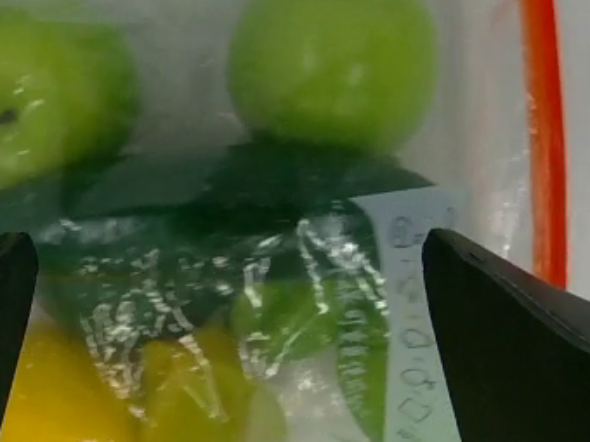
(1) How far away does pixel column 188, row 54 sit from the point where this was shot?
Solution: 0.30 meters.
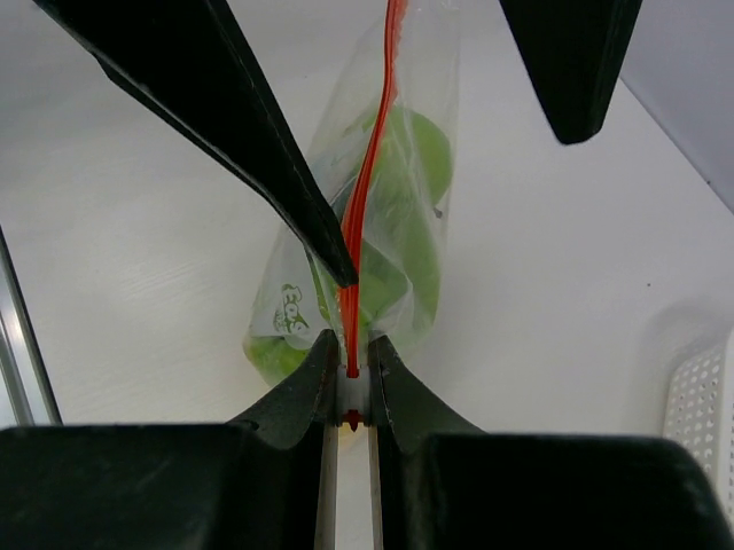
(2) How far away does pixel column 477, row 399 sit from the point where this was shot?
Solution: 0.38 meters.
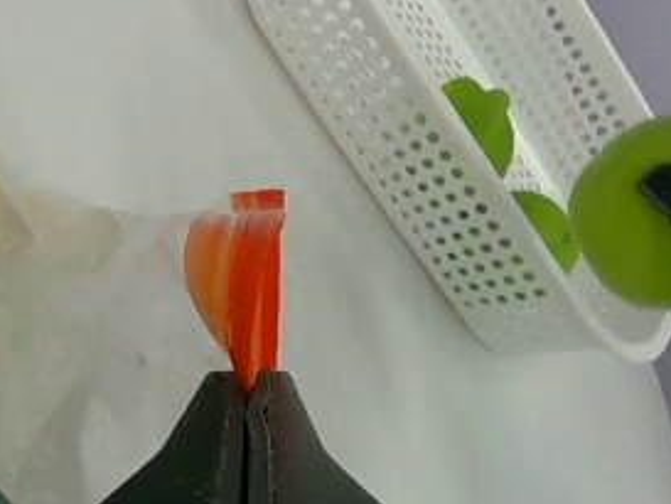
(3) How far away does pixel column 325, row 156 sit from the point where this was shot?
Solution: 0.55 meters.
